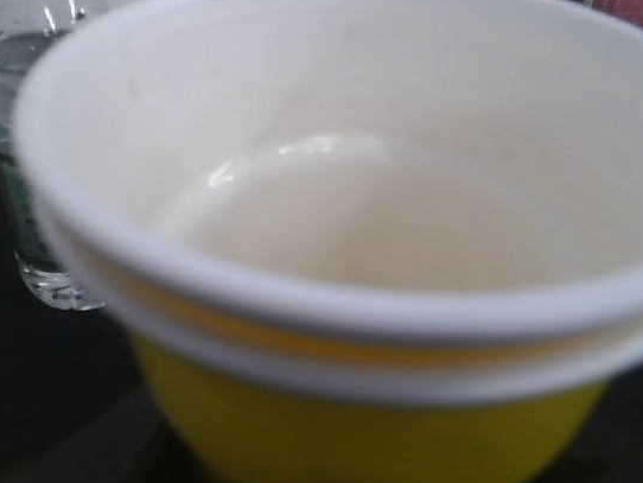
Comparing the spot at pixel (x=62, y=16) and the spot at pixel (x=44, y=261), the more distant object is the spot at pixel (x=44, y=261).
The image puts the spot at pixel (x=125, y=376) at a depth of two hundred thirty-eight millimetres.
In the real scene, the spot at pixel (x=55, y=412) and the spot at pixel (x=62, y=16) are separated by one hundred forty-eight millimetres, point to point.
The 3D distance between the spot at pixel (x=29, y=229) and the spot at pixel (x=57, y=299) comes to thirty-four millimetres.
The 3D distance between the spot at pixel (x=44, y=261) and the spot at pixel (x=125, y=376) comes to sixty-five millimetres.
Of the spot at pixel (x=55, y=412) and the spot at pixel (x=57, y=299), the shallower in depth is the spot at pixel (x=55, y=412).
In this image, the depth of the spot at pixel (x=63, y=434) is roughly two hundred fifteen millimetres.
